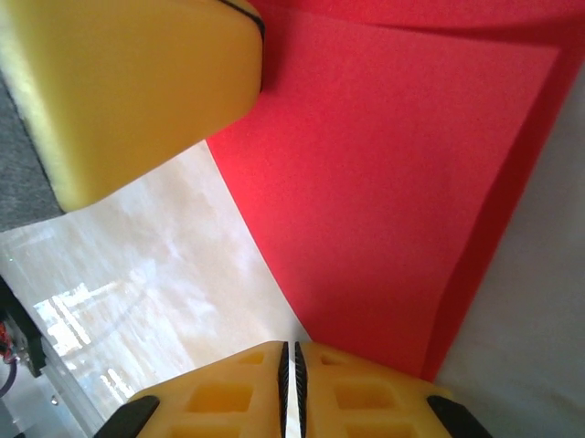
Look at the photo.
Out of the surface at <33, 328> and the surface at <154, 289>, which one is the farther away? Reply in plain English.
Of the two, the surface at <33, 328> and the surface at <154, 289>, the farther is the surface at <33, 328>.

Say which is more distant from the camera: the surface at <457, 79> or the surface at <354, 291>. Reply in plain English.
As for the surface at <457, 79> and the surface at <354, 291>, the farther away is the surface at <354, 291>.

For this image, determine the depth of the surface at <430, 292>. (Unit: centimeters) Reply in plain English.
In camera coordinates, the surface at <430, 292> has a depth of 6.5 cm.

